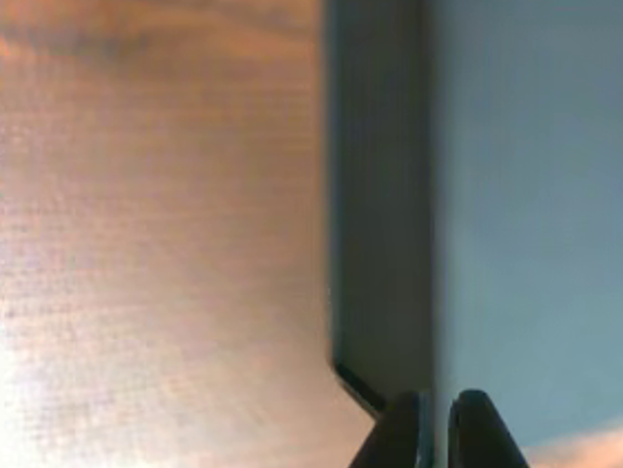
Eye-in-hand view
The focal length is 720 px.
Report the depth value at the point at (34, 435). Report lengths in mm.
244 millimeters.
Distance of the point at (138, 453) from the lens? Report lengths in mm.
257 millimeters.
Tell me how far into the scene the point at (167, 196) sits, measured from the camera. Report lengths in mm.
242 millimeters.
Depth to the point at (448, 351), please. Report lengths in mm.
189 millimeters.
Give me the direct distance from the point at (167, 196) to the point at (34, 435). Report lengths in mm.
83 millimeters.
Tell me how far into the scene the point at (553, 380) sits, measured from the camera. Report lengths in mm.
203 millimeters.
